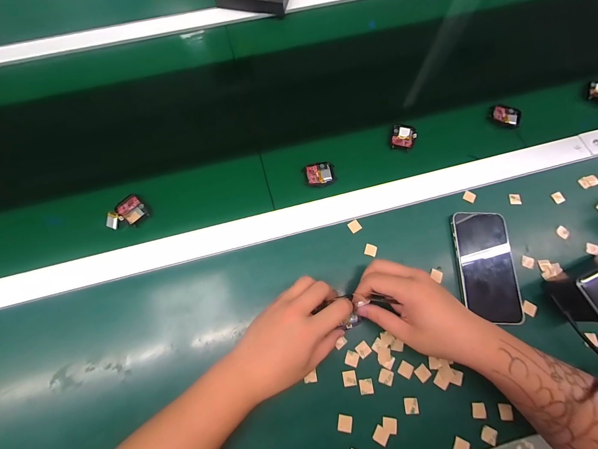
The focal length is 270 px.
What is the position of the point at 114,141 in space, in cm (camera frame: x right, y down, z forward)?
(-35.1, -15.9, 50.8)

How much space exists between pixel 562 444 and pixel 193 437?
35.7 cm

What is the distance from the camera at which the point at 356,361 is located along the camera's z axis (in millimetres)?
327

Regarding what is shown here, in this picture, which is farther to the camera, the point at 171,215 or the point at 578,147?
the point at 171,215

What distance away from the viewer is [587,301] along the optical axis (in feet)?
1.001

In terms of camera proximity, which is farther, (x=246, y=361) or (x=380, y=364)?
(x=380, y=364)

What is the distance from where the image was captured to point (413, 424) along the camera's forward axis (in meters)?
0.311

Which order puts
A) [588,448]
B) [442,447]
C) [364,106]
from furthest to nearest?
[364,106] > [442,447] > [588,448]

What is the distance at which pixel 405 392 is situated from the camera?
319mm

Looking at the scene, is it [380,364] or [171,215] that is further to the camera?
[171,215]

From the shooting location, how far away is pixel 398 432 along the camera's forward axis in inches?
12.09

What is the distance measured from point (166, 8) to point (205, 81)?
0.151 metres

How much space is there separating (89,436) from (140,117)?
1.749ft

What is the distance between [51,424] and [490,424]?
0.509 m

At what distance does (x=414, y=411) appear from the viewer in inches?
12.31

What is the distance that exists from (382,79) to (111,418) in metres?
1.056

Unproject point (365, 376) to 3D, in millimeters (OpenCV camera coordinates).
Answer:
(80, 183, 323)

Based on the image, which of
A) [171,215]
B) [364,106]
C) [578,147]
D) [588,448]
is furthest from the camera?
[364,106]

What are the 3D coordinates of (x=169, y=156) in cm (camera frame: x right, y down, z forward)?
(-29.6, -15.7, 60.7)

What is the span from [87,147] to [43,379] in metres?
0.356

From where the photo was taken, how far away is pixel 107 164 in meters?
0.487

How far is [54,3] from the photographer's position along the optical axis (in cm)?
53.4

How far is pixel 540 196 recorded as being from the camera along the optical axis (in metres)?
0.396
